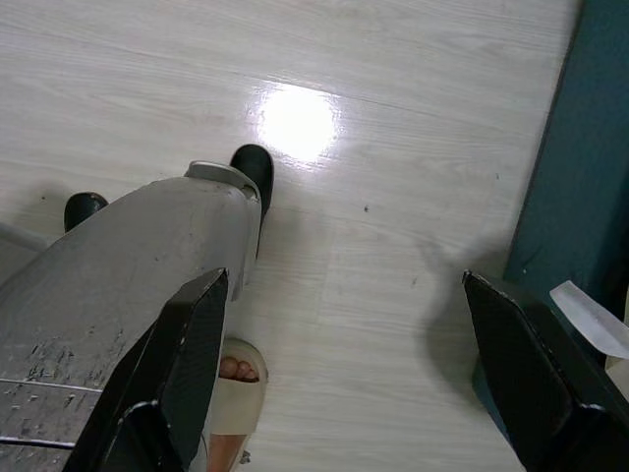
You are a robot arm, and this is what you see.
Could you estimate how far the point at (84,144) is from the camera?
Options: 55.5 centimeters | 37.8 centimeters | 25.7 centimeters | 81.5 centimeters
55.5 centimeters
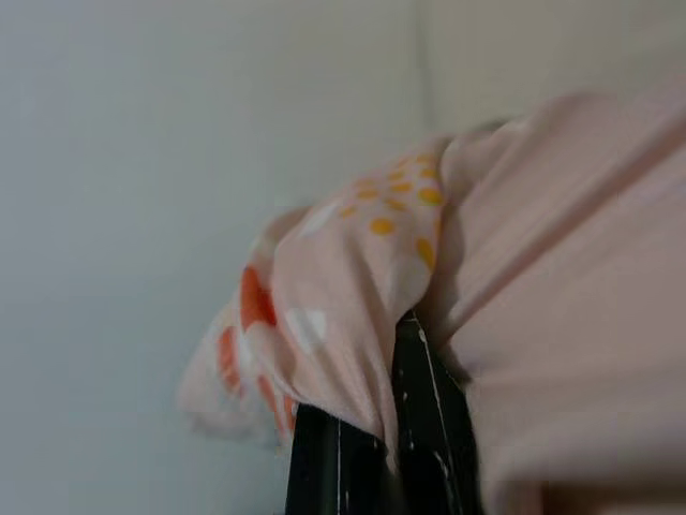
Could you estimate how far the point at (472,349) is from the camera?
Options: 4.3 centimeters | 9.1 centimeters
9.1 centimeters
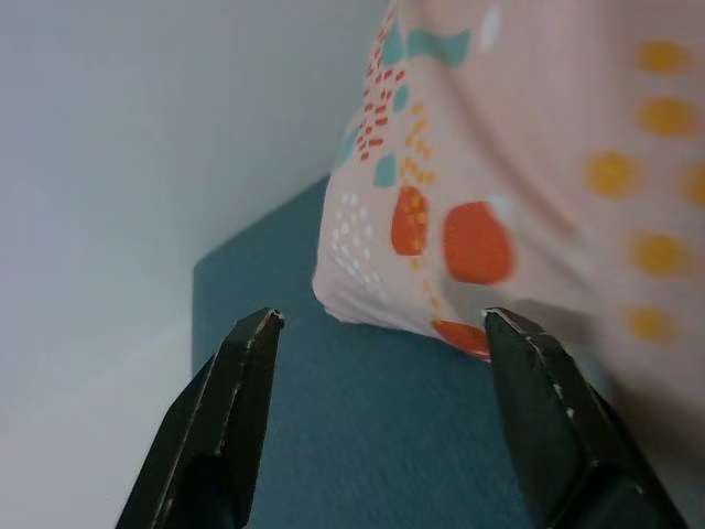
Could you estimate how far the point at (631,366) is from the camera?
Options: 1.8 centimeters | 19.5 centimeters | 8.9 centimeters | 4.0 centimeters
8.9 centimeters
